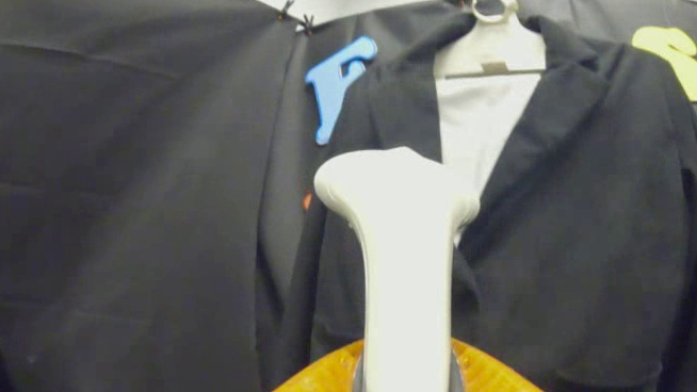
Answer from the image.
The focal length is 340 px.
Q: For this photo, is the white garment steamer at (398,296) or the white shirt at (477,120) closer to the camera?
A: the white garment steamer
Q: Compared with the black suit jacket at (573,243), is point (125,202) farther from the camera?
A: yes
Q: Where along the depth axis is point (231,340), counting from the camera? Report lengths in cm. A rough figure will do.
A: 88 cm
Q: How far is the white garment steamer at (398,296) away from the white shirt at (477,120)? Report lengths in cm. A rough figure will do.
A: 25 cm
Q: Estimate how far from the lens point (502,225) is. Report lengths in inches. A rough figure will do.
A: 10 in
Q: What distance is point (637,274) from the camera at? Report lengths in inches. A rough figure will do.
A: 7 in
